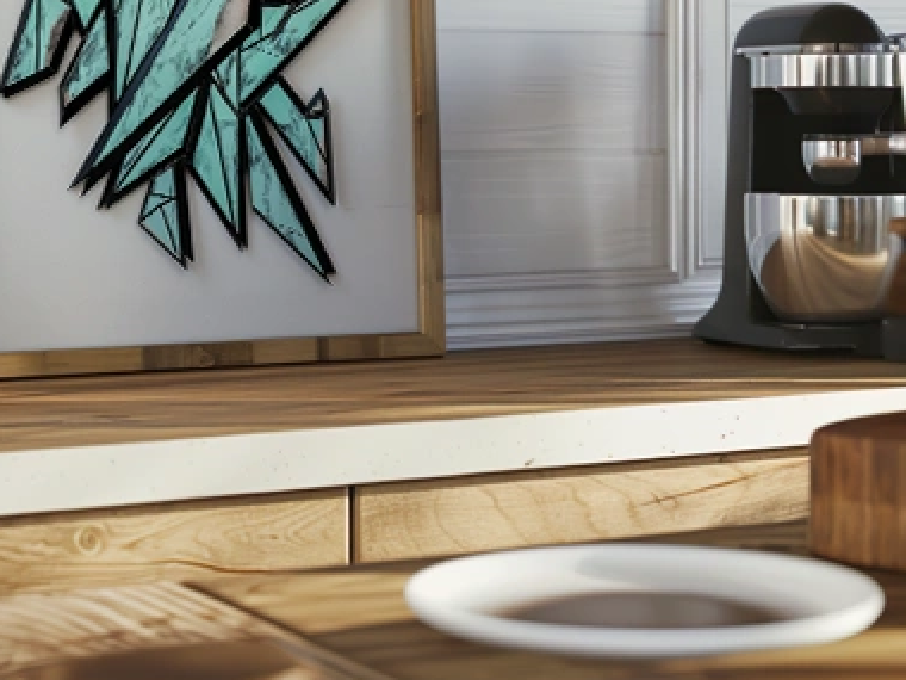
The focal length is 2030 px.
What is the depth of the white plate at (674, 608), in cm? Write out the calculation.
Edges: (404, 599), (883, 599)
True size ≈ 19.3 cm
Size in the image = 883 - 404 = 479 px
Depth = focal length · true size / size in the image = 2030 · 19.3 / 479 = 81.8 cm
